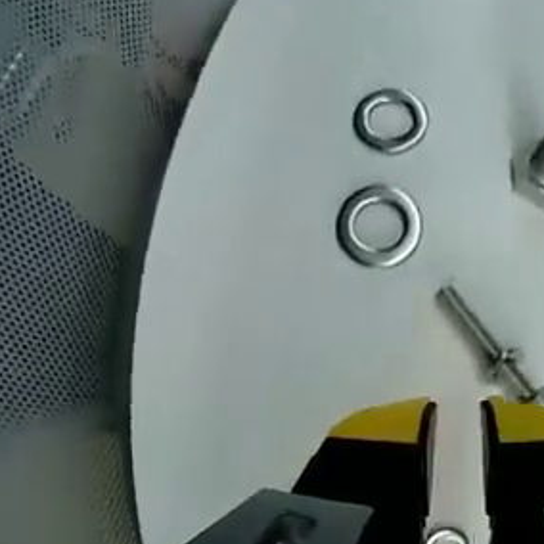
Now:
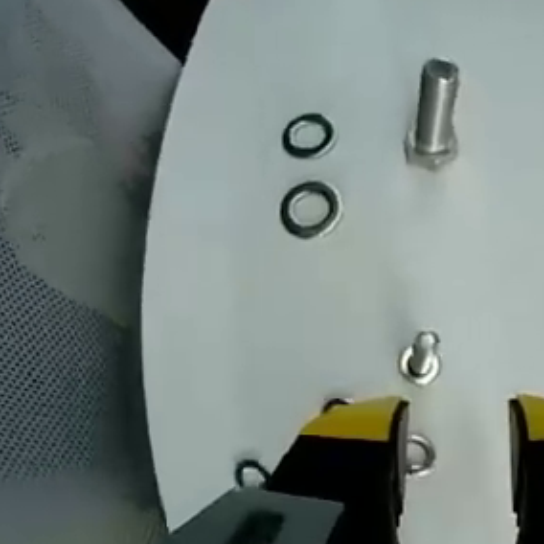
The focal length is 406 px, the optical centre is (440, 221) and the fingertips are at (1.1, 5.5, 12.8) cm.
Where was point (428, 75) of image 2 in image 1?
out of view
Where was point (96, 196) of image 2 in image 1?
[120, 106]
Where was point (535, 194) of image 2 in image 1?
out of view
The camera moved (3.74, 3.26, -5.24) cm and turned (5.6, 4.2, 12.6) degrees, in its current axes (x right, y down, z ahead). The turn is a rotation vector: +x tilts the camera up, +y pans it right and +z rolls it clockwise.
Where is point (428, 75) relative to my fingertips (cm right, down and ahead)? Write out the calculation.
Same point in image 1: out of view, so can't triangulate
Depth by eye ≈ 19.0 cm
Right of the camera ≈ -0.6 cm
Down from the camera ≈ -7.1 cm
From the fingertips = (right, down, depth) - fingertips = (-0.6, -7.1, 19.0) - (1.1, 5.5, 12.8) = (-1.7, -12.6, 6.2) cm
Between the fingers? no
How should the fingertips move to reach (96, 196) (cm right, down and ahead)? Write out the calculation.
Same point in image 1: (120, 106)
Lens distortion: too large to triangulate
Depth by eye ≈ 19.6 cm
Right of the camera ≈ -22.7 cm
Down from the camera ≈ -1.7 cm
From the fingertips = (right, down, depth) - fingertips = (-22.7, -1.7, 19.6) - (1.1, 5.5, 12.8) = (-23.8, -7.2, 6.8) cm
Between the fingers? no
